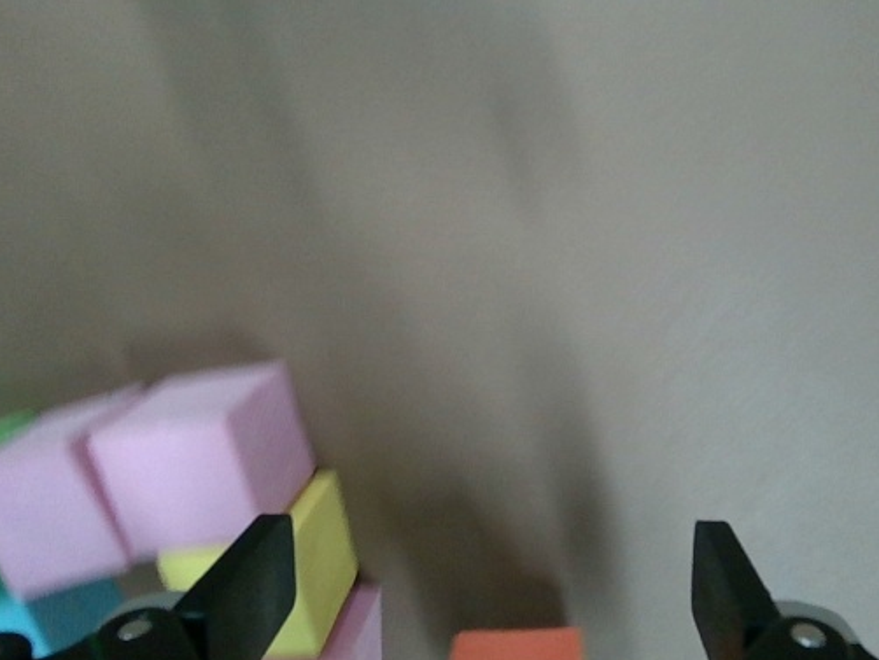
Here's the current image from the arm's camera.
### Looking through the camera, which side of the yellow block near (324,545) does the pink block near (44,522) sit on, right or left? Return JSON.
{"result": "left"}

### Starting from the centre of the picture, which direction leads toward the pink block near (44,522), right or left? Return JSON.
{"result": "left"}

